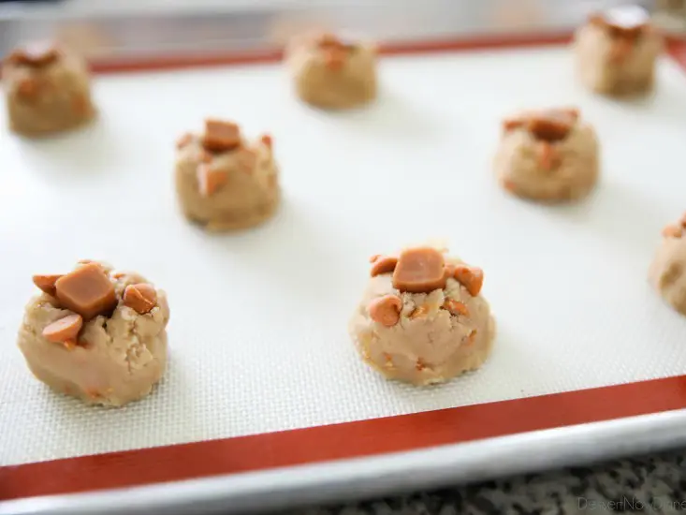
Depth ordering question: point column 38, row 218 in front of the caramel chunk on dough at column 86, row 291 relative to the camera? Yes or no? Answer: no
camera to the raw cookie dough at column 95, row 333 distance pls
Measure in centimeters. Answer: 30.3cm
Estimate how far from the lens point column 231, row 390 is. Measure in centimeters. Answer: 31.8cm
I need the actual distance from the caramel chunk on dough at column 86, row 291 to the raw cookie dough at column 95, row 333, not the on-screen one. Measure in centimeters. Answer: 1.2cm
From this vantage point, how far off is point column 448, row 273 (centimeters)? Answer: 32.2cm
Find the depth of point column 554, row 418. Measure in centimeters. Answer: 31.0cm
